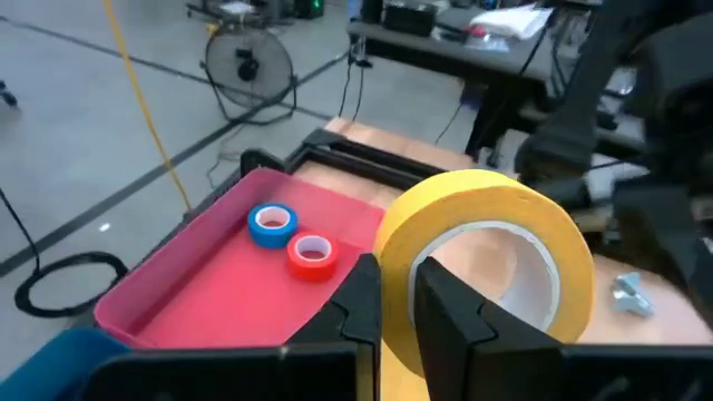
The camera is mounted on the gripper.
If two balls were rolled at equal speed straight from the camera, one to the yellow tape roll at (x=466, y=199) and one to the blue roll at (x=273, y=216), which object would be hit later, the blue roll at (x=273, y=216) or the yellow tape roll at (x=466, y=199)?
the blue roll
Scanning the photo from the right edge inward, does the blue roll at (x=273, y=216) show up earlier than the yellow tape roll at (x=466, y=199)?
no
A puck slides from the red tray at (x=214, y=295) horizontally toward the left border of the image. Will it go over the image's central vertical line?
no
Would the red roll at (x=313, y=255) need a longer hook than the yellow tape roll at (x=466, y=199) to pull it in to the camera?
yes
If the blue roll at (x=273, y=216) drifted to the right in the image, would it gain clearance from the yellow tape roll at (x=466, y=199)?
no
